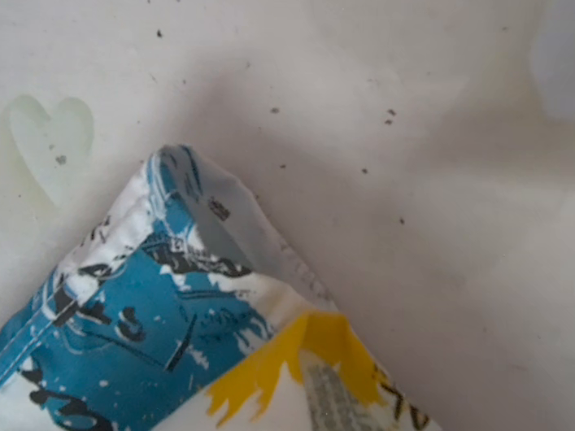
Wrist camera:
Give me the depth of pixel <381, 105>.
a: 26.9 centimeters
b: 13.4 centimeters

b

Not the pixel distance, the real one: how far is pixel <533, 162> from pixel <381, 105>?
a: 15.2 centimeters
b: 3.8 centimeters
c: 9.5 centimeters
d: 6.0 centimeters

b

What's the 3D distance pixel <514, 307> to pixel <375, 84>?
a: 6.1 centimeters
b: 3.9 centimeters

a

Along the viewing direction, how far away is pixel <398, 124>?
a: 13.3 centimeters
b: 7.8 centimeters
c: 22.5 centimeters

a

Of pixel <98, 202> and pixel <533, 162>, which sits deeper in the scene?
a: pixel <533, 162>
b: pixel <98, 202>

b

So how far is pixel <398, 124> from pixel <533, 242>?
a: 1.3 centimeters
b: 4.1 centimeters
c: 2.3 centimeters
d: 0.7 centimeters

b

